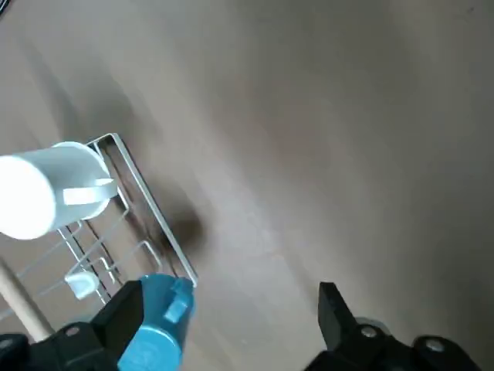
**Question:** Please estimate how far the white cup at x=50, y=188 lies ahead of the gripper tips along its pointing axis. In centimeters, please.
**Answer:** Approx. 6.7 cm.

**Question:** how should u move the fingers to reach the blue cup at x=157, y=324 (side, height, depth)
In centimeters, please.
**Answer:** About 6.8 cm left, 7.2 cm down and 8.2 cm forward.

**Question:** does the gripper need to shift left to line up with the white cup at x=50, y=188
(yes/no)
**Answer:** yes

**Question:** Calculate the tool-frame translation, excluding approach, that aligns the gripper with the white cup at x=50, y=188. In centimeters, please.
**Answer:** In the tool frame, pointing the fingers straight at the white cup at x=50, y=188 calls for a shift of 13.9 cm left and 4.3 cm up.

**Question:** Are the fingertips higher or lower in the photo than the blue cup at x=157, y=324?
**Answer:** The fingertips are higher in the photo.

